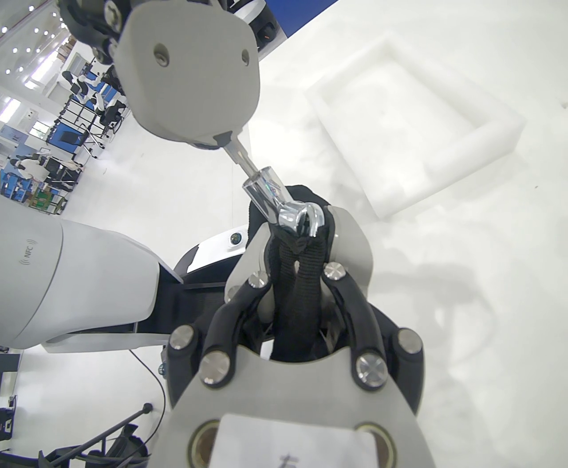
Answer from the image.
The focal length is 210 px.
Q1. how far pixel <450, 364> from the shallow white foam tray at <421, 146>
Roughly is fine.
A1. 24 cm

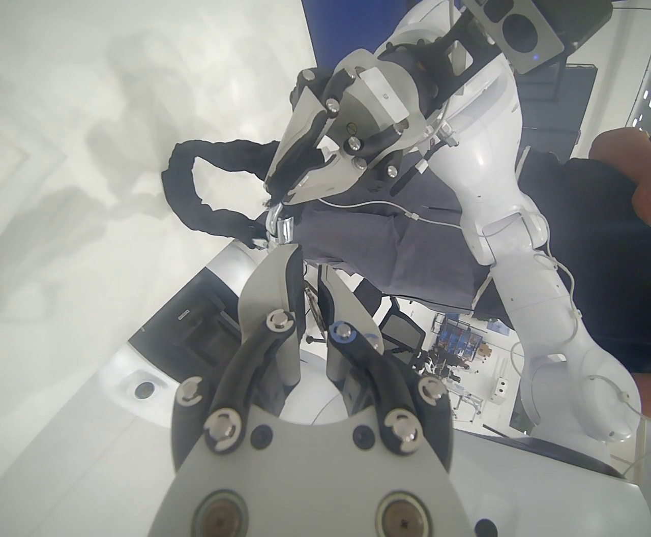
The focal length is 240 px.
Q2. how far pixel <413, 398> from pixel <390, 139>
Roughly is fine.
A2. 14 cm

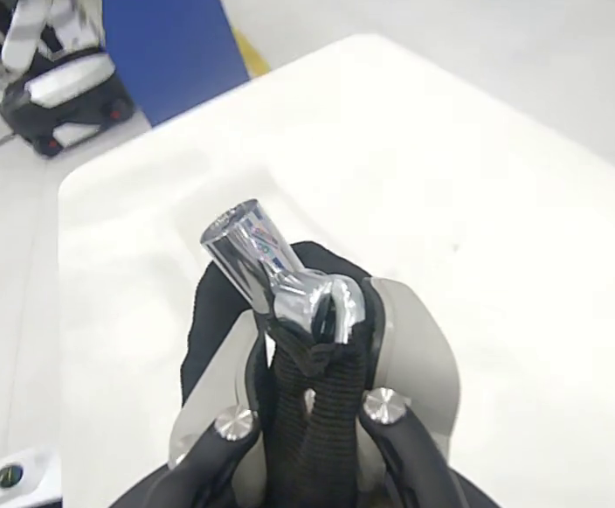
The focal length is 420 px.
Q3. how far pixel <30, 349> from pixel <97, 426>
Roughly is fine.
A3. 132 cm

